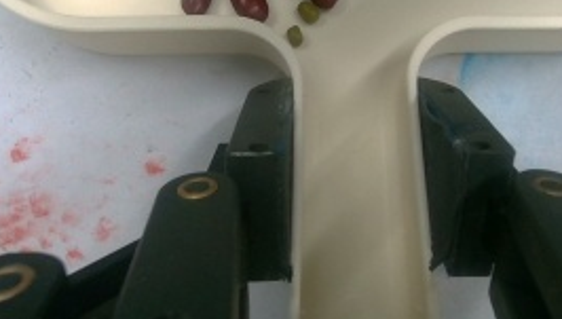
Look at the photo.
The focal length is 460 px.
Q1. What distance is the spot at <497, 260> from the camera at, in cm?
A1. 7.0

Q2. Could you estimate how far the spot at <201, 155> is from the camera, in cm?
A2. 11.2

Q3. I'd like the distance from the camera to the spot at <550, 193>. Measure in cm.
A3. 6.2

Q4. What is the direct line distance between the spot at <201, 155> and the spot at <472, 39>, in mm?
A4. 67

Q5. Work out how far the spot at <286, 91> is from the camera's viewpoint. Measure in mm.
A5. 90

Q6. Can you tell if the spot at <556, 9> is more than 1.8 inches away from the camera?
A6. Yes

